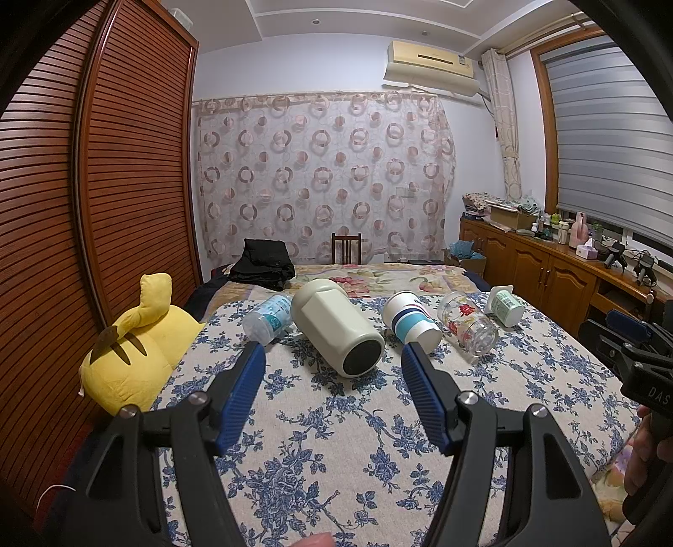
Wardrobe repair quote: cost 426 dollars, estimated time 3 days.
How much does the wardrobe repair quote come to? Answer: 426 dollars
From where this photo was taken, how far away is point (512, 250)? Answer: around 1.48 m
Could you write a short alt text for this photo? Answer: Several containers lie on a blue and white floral cloth in a bedroom, with a gripper's jaws in the foreground.
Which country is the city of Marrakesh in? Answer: Morocco
Which of the yellow plush toy at pixel (139, 349) and point (460, 242) is at the greater distance from the camera? Answer: point (460, 242)
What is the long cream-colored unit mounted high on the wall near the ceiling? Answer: An air conditioner
the depth at the chair at pixel (346, 248)? Answer: around 2.20 m
Depth to the striped paper cup at pixel (410, 322), please. Answer: around 0.34 m
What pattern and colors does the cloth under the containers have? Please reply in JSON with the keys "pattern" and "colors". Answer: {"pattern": "floral", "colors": ["blue", "white"]}
